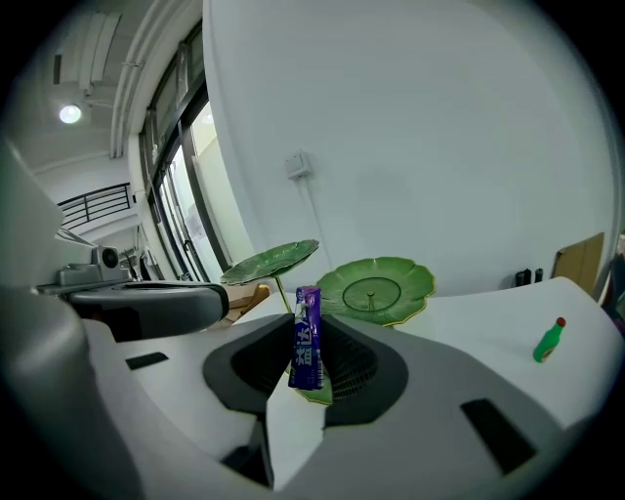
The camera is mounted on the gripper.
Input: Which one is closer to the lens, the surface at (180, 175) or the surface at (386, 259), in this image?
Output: the surface at (386, 259)
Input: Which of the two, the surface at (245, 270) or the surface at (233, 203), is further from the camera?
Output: the surface at (233, 203)
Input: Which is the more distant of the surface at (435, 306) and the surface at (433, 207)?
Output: the surface at (433, 207)
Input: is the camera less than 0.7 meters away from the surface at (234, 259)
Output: no
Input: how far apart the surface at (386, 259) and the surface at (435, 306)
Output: 0.218 meters
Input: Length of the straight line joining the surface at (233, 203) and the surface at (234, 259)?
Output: 0.611 meters
